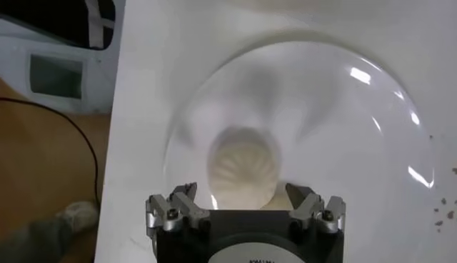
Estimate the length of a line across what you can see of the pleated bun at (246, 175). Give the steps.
Physical size ≈ 7.4 cm
Edge pixels: (208, 175), (278, 175)
Apparent size = 278 − 208 = 70 px
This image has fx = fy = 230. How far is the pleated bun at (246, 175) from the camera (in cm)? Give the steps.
Distance from the camera = focal length × physical size / apparent size = 230 × 7.4 / 70 = 24.3 cm
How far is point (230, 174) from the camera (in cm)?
23.5
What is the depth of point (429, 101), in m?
0.292
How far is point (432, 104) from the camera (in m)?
0.293
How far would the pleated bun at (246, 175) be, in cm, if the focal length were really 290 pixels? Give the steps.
Distance from the camera = focal length × physical size / apparent size = 290 × 7.4 / 70 = 30.7 cm
